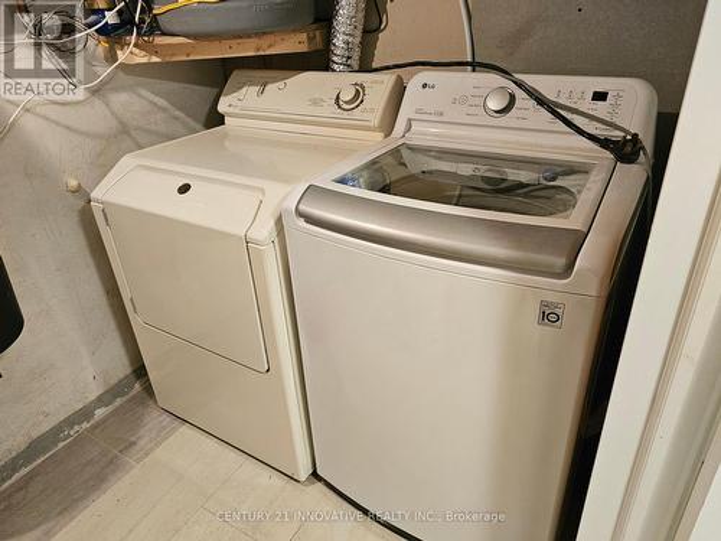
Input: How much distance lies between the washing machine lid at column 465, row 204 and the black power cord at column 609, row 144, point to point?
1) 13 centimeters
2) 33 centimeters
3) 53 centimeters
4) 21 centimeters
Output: 2
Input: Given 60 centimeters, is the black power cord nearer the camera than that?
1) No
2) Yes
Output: 1
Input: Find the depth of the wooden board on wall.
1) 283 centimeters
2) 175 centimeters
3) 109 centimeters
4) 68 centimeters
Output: 2
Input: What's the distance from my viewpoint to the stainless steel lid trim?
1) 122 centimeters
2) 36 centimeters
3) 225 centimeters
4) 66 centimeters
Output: 1
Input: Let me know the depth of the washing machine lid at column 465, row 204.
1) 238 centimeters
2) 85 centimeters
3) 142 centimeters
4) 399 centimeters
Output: 3
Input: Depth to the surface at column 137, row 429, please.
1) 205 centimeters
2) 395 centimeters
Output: 1
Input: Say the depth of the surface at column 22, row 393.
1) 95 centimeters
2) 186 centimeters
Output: 2
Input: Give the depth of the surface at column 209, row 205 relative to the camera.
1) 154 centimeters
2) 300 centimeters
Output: 1
